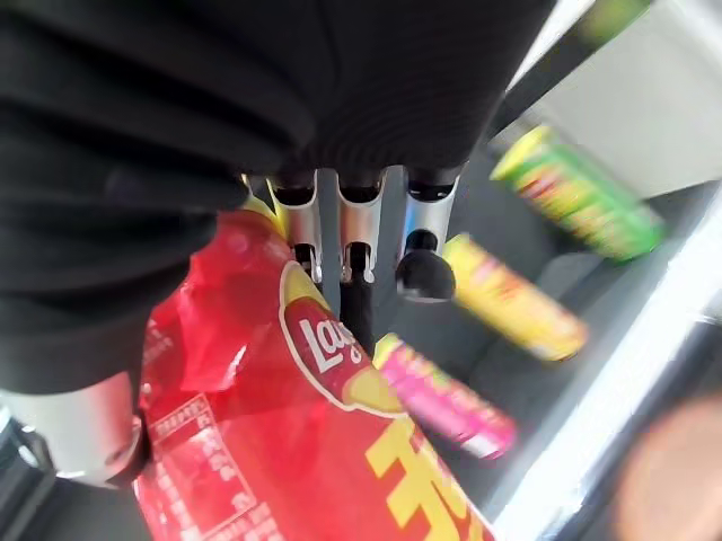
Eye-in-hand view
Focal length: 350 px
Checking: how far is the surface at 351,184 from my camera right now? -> 120 mm.
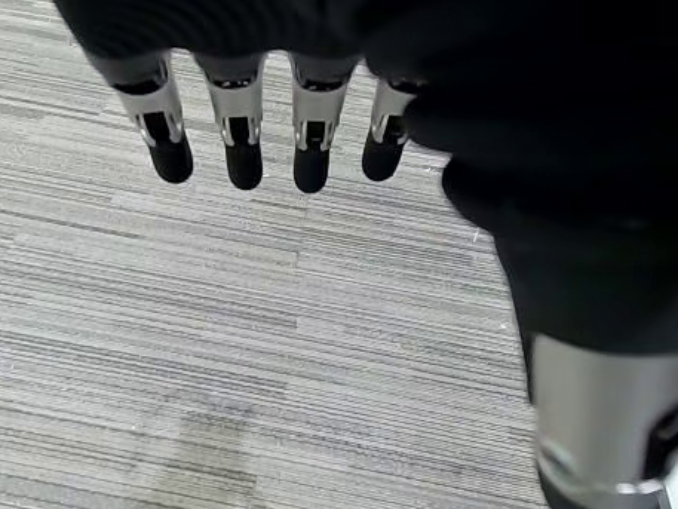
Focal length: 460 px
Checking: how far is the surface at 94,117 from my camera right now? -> 961 mm.
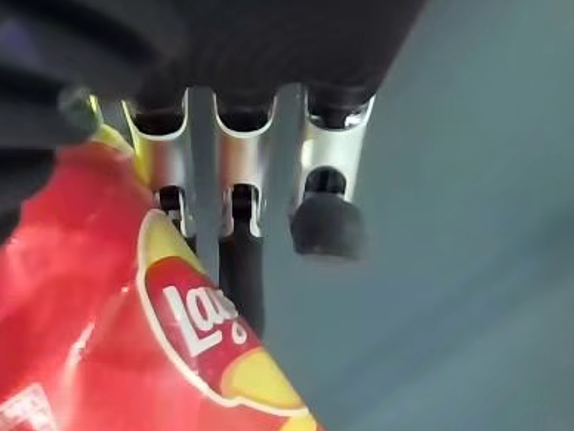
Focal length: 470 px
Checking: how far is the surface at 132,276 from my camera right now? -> 94 mm.
